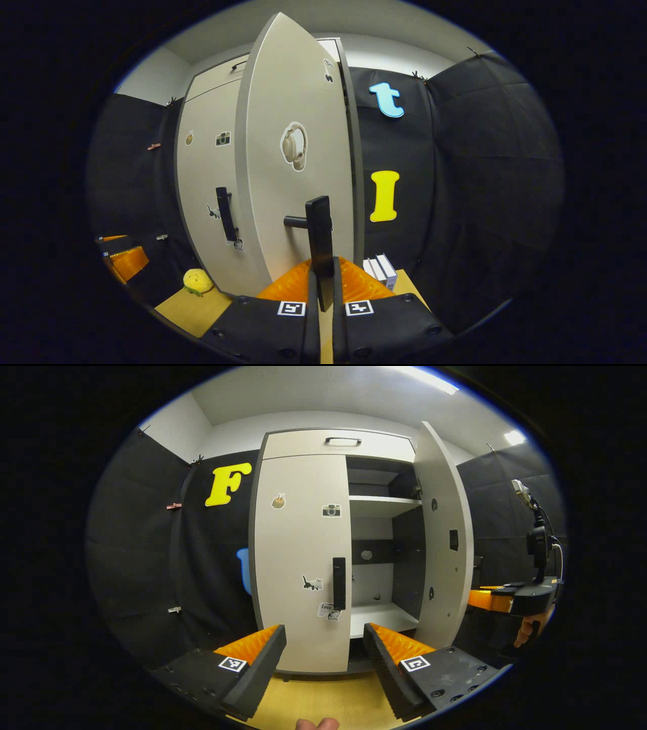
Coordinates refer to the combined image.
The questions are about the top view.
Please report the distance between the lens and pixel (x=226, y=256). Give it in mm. 118 mm
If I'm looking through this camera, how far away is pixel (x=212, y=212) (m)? 0.112 m
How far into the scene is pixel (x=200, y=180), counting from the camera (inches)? 4.3 in
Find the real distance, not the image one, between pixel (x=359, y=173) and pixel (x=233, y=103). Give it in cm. 11.5 cm
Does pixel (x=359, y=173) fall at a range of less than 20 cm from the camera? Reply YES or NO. YES
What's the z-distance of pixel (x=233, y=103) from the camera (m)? 0.098 m
